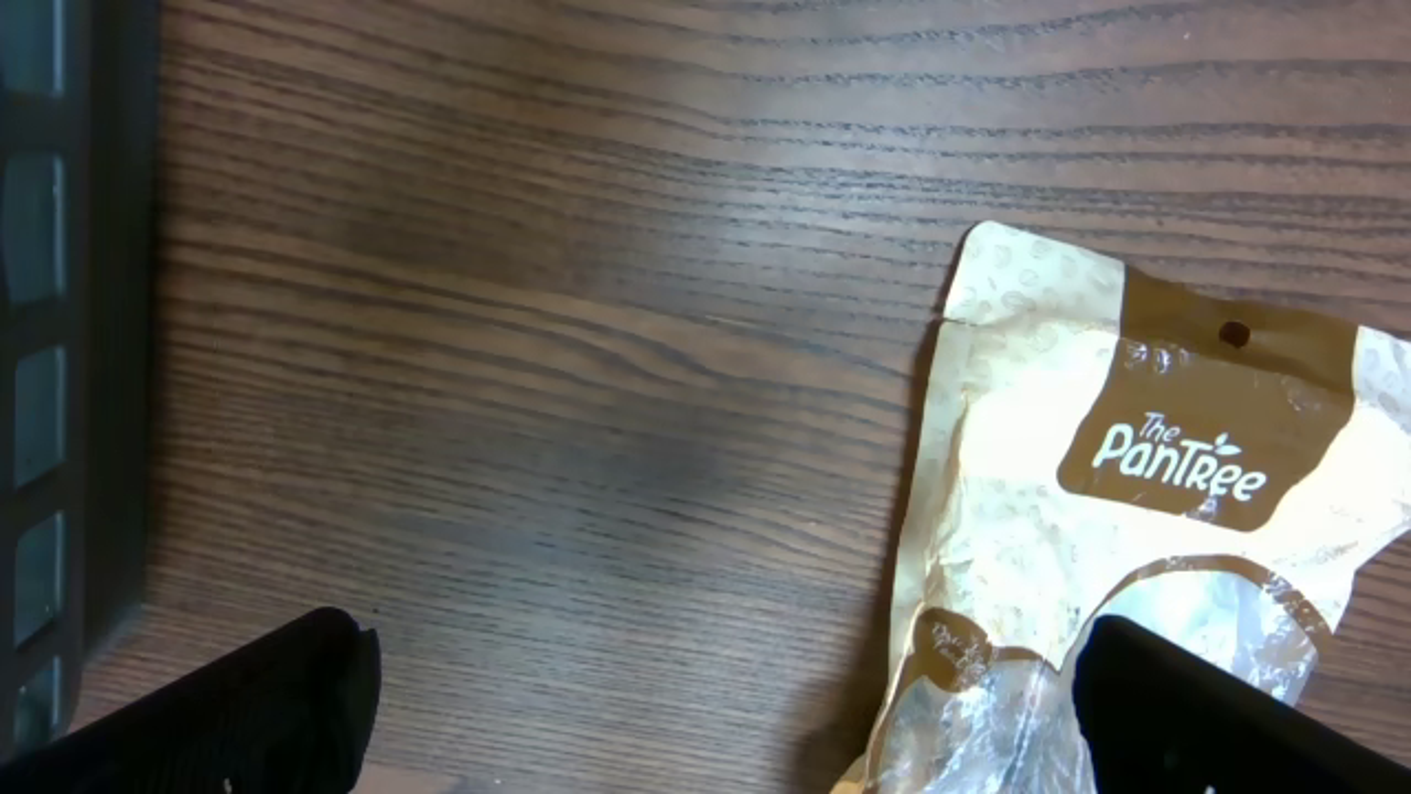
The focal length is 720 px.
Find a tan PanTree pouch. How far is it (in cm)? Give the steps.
Position in the image: (1116, 550)
Edges: (906, 506), (1345, 602)
Size in the image = √((1345 − 906)² + (602 − 506)²) = 449 px
Physical size ≈ 13.5 cm
Distance from the camera = focal length × physical size / size in the image = 720 × 13.5 / 449 = 21.6 cm
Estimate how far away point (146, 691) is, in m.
0.217
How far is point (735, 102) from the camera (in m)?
0.177
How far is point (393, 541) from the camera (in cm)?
20.6
